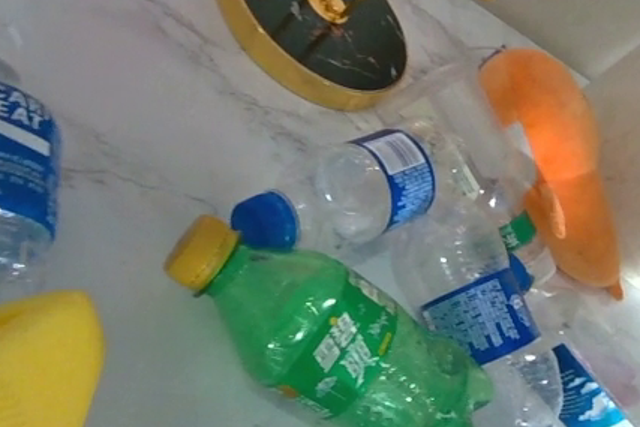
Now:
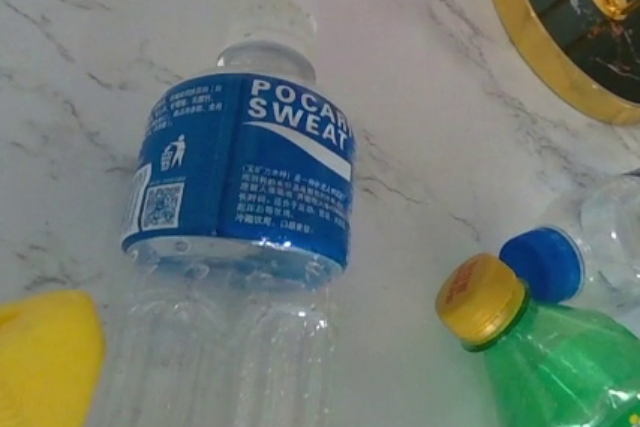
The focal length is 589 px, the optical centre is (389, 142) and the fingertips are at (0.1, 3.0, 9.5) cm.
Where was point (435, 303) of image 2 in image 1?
[164, 263]
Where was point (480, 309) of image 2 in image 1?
[195, 255]
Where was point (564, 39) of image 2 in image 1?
[286, 42]
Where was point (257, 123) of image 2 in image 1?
out of view
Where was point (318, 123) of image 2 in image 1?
[7, 107]
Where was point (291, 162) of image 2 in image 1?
out of view
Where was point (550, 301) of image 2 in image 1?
[265, 246]
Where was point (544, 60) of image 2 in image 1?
[274, 62]
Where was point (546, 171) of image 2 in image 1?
[281, 153]
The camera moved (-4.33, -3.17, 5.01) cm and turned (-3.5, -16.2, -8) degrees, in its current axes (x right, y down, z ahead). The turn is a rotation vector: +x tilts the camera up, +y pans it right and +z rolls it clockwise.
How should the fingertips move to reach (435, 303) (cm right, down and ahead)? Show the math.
Match in image 1: (164, 263)
Lens distortion: small
Without the rotation = (164, 263) rotated by (3.5, 16.2, 8) degrees = (330, 200)
Parallax in x = 330 - 435 = -105 px
Pixels from centre = 330 - 389 = -59 px
Depth = (focal length * move right - pixels from centre * move ahead) / parallax = (589 * (-4.33) - (-59) * 5.01) / (-105) = (-2550.37 - (-295.59)) / (-105) = -2254.78 / (-105) = 21.5 cm
Right of the camera = (x - centre x) * depth / focal length = (435 - 389) * 21.5 / 589 = 1.7 cm
Down from the camera = (y - centre y) * depth / focal length = (303 - 142) * 21.5 / 589 = 5.9 cm
Offset = (right, down, depth) - fingertips = (1.7, 5.9, 21.5) - (0.1, 3.0, 9.5) = (1.6, 2.9, 12.0) cm
If I closed now, would that point be between the fingertips? no
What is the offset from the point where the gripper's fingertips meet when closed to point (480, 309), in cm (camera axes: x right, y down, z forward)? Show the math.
Match in image 1: (195, 255)
Lens distortion: small
Without the rotation = (195, 255) rotated by (3.5, 16.2, 8) degrees = (358, 198)
Parallax in x = 358 - 480 = -122 px
Pixels from centre = 358 - 389 = -31 px
Depth = (focal length * move right - pixels from centre * move ahead) / parallax = (589 * (-4.33) - (-31) * 5.01) / (-122) = (-2550.37 - (-155.31)) / (-122) = -2395.06 / (-122) = 19.6 cm
Right of the camera = (x - centre x) * depth / focal length = (480 - 389) * 19.6 / 589 = 3.0 cm
Down from the camera = (y - centre y) * depth / focal length = (309 - 142) * 19.6 / 589 = 5.6 cm
Offset = (right, down, depth) - fingertips = (3.0, 5.6, 19.6) - (0.1, 3.0, 9.5) = (2.9, 2.6, 10.1) cm
If I closed now, would that point be between the fingertips? no
